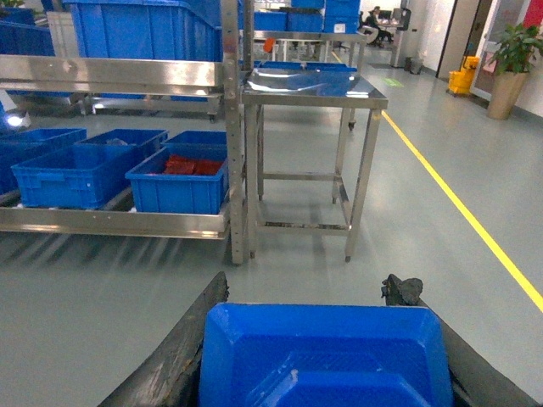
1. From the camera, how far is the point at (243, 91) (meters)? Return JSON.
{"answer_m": 1.30}
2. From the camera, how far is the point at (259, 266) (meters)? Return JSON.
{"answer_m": 1.64}
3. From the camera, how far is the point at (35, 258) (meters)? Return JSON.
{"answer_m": 1.64}
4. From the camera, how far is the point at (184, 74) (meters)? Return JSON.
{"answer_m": 1.04}
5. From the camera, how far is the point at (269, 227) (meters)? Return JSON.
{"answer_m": 1.59}
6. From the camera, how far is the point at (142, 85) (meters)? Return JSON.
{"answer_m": 1.06}
